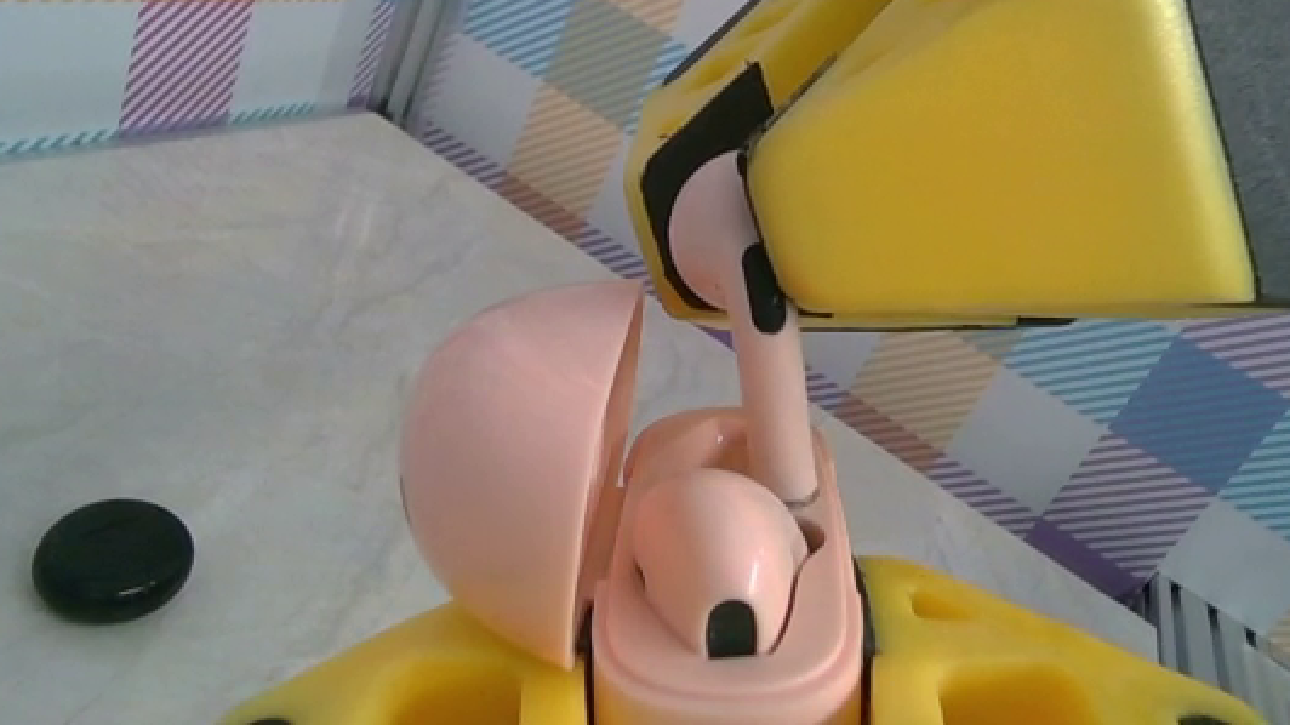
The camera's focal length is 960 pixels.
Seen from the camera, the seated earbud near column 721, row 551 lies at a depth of 64 millimetres.
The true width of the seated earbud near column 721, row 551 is 12 millimetres.
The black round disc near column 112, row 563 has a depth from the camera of 333 millimetres.
